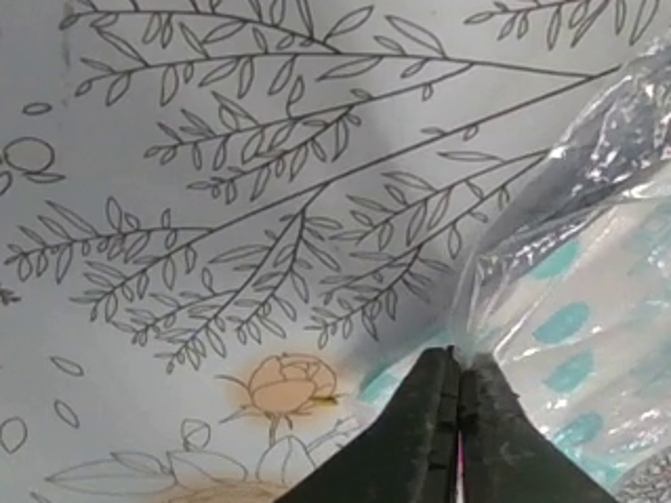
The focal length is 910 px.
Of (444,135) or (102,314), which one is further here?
(102,314)

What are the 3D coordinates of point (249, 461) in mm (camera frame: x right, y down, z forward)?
(-17, 44, 194)

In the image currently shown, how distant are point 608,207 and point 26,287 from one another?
95mm

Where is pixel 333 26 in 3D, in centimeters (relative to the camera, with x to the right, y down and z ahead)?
(0.0, -2.9, 11.9)

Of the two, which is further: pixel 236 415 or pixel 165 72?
pixel 236 415

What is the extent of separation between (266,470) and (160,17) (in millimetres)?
108

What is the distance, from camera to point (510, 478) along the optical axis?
87 mm

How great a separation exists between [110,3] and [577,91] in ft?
0.206

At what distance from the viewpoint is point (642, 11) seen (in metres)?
0.115

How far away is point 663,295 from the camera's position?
132 millimetres

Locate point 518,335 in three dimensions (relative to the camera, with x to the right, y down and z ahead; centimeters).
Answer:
(2.9, 1.3, 14.0)

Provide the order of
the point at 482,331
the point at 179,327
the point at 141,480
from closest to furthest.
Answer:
1. the point at 482,331
2. the point at 179,327
3. the point at 141,480

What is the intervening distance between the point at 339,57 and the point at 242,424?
88 mm

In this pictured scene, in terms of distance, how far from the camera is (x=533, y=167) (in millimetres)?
135

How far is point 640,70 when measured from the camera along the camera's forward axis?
4.76 inches

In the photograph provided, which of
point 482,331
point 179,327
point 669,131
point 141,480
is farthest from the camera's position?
point 141,480

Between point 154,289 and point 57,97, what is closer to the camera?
point 57,97

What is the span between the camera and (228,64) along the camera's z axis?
124mm

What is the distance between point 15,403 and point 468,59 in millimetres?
110

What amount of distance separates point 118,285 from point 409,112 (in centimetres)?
5.8

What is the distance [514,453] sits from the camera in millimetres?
95

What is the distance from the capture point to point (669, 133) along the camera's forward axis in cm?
11.6

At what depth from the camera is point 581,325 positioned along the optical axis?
5.39 inches
